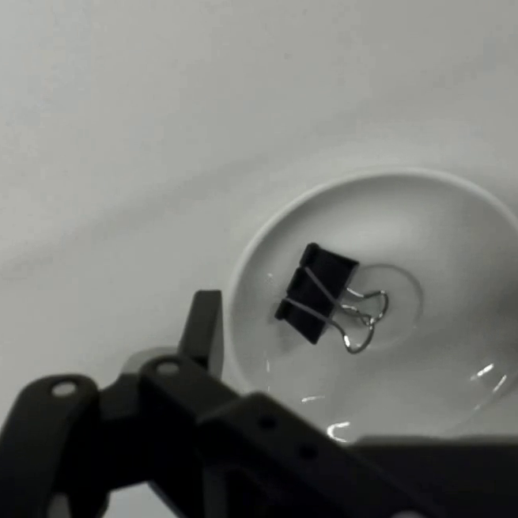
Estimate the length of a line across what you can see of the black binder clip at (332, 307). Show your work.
Real size ~ 3.5 cm
Edge pixels: (316, 343), (354, 260)
Size in the image = sqrt((354 - 316)**2 + (343 - 260)**2) = 91 px
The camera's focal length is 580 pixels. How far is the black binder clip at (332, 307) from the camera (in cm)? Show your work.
Distance from the camera = focal length * real size / size in the image = 580 * 3.5 / 91 = 22.3 cm
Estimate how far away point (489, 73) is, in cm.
19.9
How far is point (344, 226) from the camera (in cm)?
21.0
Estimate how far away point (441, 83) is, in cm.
20.0
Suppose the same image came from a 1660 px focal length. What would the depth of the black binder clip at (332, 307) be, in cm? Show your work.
Distance from the camera = focal length * real size / size in the image = 1660 * 3.5 / 91 = 63.8 cm
